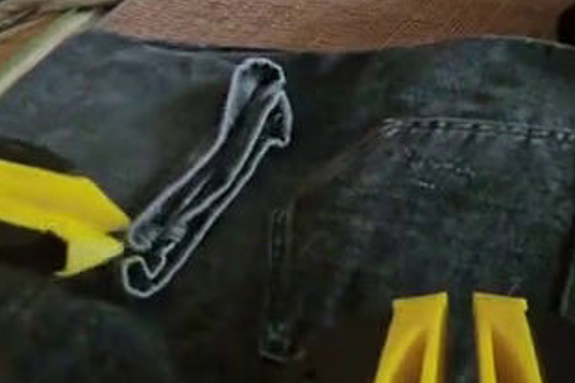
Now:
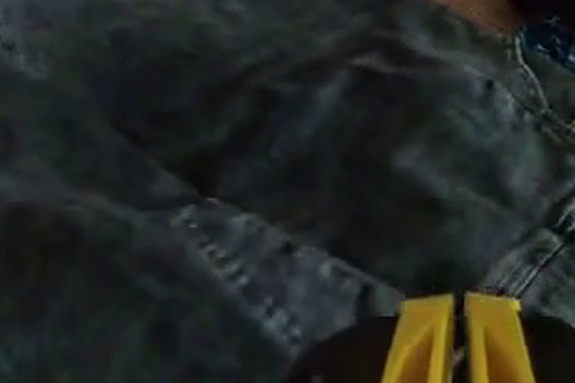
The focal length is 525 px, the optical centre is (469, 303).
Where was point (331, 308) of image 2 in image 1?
out of view
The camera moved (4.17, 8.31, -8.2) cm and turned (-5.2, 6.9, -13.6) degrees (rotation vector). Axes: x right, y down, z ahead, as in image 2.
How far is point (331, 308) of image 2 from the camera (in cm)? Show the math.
Same point in image 1: out of view, so can't triangulate
Estimated depth ≈ 27.4 cm
